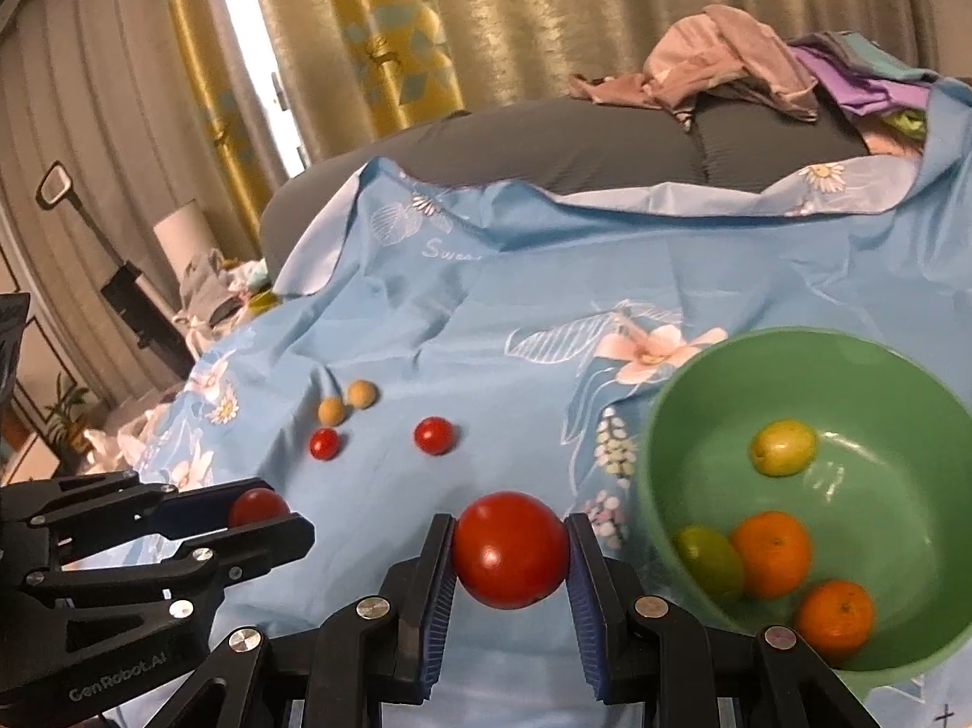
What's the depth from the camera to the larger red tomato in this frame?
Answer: 10.1 cm
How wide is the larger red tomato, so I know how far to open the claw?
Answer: 2.9 cm
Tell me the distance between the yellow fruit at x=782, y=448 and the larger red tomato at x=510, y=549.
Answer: 20.3 cm
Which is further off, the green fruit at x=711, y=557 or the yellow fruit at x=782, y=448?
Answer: the yellow fruit
